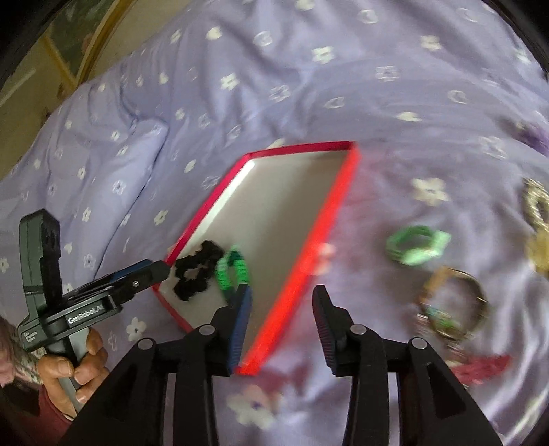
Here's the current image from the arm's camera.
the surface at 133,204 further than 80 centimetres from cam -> no
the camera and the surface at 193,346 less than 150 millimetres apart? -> yes
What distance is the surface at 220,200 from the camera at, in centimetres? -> 34.5
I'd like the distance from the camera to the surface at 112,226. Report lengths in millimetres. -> 500
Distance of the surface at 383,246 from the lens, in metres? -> 0.177
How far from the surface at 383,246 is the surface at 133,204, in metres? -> 0.696
